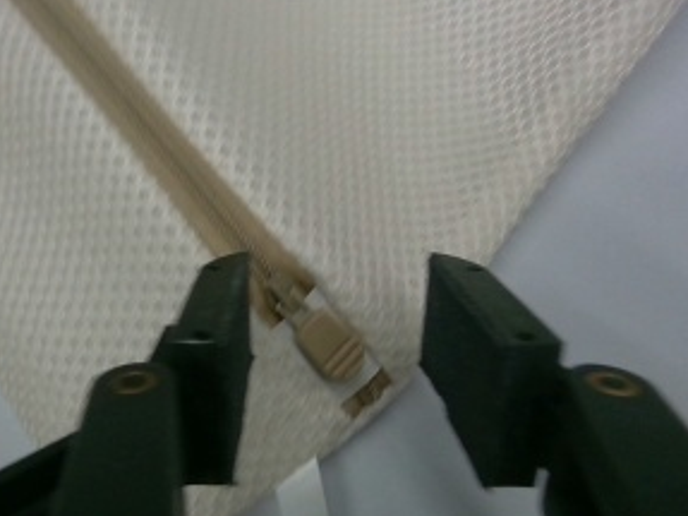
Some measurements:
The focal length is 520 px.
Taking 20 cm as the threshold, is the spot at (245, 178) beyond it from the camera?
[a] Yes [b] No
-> [b]
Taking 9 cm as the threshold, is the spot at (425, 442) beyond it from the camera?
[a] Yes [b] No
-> [a]
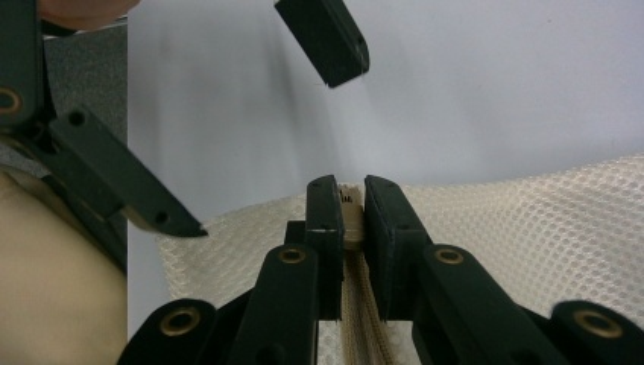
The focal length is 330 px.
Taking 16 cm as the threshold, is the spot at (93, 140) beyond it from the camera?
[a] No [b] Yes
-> [a]
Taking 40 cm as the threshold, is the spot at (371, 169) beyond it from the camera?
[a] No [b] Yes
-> [a]
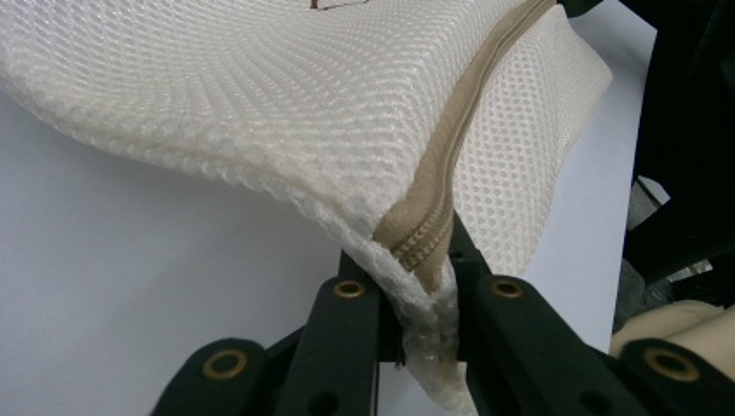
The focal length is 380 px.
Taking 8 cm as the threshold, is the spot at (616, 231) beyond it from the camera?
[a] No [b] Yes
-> [b]
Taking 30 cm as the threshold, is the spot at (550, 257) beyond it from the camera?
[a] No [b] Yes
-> [a]
